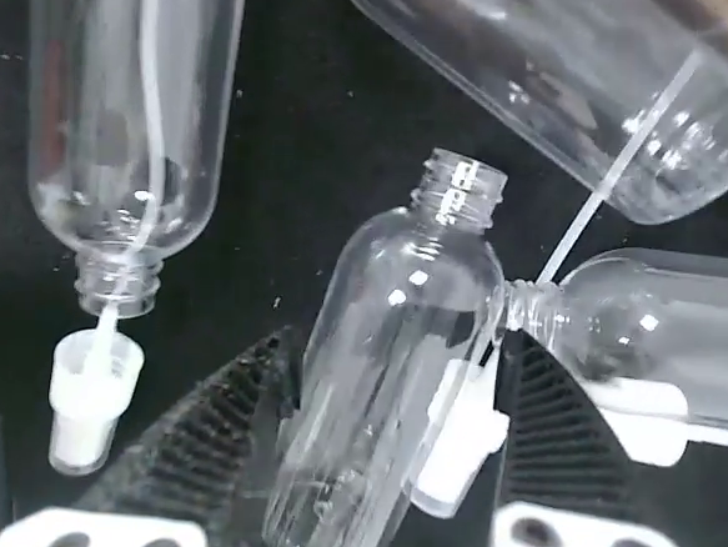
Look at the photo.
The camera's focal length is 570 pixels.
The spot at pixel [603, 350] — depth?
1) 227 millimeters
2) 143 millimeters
2) 143 millimeters
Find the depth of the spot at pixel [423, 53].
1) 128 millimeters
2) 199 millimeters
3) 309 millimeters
1) 128 millimeters
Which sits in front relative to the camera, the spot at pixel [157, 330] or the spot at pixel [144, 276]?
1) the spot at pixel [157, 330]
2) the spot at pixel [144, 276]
2) the spot at pixel [144, 276]
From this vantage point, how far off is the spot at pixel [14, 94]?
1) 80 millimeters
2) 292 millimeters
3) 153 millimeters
3) 153 millimeters
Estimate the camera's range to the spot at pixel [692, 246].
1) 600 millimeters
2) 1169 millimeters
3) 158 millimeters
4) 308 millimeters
3) 158 millimeters
